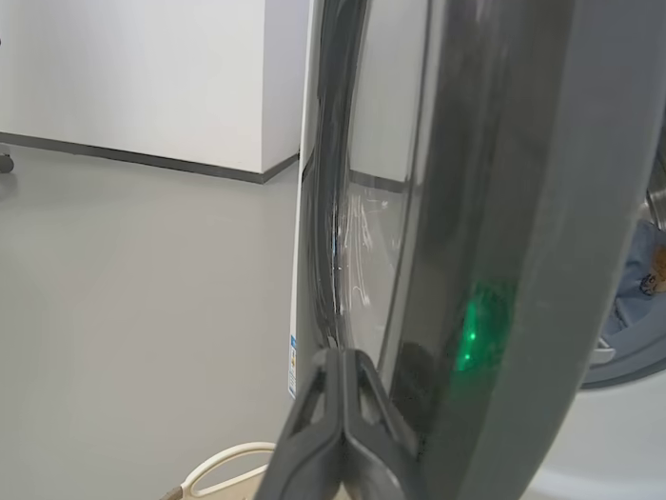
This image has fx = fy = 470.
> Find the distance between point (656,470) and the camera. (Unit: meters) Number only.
0.233
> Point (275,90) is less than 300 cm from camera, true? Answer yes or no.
yes
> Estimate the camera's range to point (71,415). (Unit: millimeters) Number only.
606
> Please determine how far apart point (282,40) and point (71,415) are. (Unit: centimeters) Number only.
140.4
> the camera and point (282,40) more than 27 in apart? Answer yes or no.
yes
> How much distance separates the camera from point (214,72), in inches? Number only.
63.4
